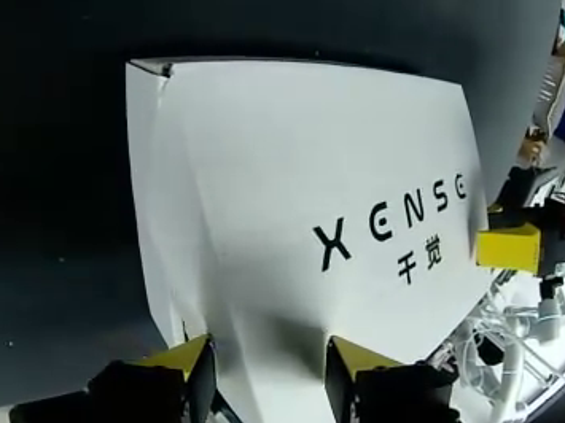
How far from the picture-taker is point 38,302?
0.438ft

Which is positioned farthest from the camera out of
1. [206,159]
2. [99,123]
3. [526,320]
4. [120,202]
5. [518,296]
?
[518,296]

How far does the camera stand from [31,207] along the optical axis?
0.367 ft

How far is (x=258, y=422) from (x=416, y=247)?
101 millimetres

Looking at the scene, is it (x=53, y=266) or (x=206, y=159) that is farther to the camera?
(x=53, y=266)

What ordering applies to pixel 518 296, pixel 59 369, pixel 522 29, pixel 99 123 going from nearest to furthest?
pixel 99 123, pixel 59 369, pixel 522 29, pixel 518 296

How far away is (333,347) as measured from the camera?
9.8 cm

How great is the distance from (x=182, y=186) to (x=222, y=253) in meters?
0.023

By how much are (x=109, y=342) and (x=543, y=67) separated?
28.06 inches

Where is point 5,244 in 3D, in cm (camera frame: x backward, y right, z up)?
(-11.0, -12.1, -1.4)

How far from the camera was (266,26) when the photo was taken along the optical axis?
0.136 metres

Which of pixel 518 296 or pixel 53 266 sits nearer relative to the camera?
pixel 53 266

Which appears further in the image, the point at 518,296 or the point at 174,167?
the point at 518,296

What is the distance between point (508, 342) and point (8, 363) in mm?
1500

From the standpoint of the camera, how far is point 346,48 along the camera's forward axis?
6.65 inches

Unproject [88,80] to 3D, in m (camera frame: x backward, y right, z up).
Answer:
(-0.104, -0.072, 0.050)

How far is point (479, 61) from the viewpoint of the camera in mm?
267

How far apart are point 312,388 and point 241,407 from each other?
1.06 inches

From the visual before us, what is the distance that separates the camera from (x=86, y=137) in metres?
0.115

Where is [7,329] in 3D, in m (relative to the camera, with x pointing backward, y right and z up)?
(-0.126, -0.146, -0.062)

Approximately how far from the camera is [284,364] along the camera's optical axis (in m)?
0.103

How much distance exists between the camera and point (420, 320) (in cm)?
15.4

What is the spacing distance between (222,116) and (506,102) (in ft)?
1.439
